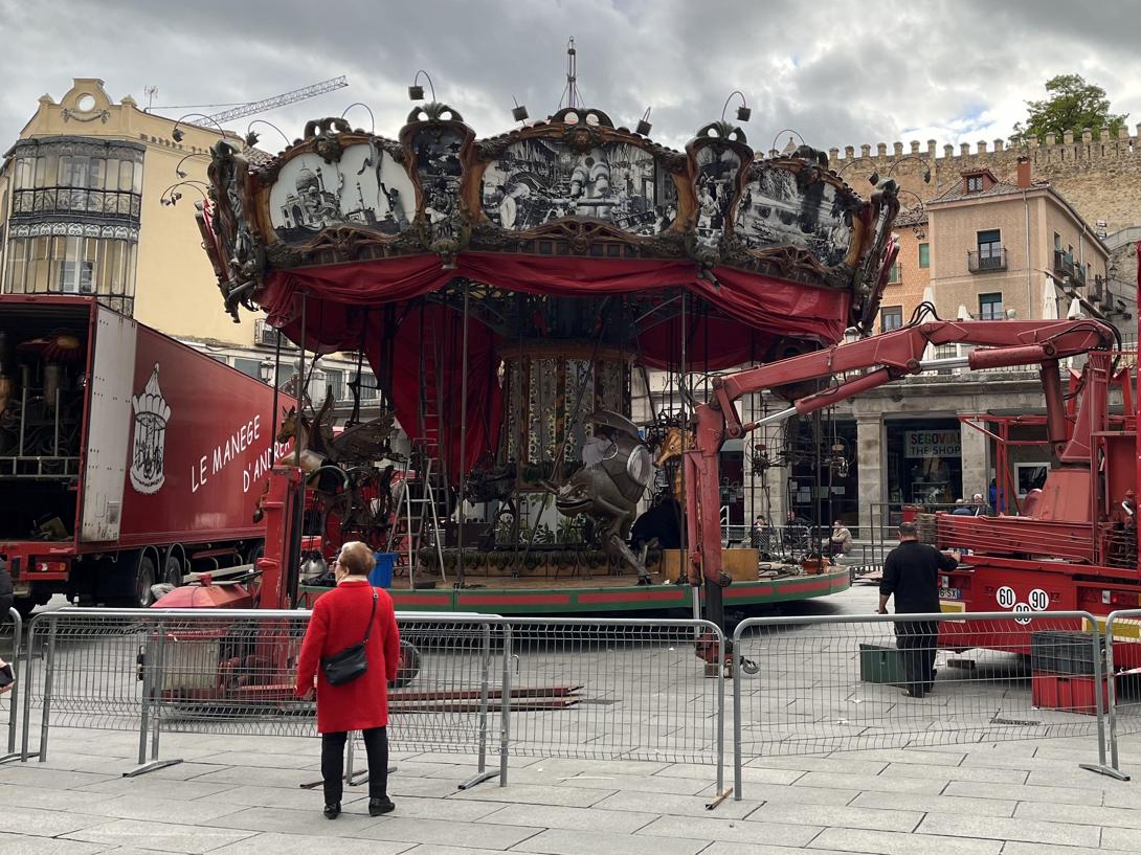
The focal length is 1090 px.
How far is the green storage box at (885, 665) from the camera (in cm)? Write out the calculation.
Opposite edges: (859, 665), (904, 665)
Real size ≈ 31.3 cm
Size in pixels = 904 − 859 = 45 px
Depth = focal length × real size ÷ size in pixels = 1090 × 31.3 ÷ 45 = 758.2 cm
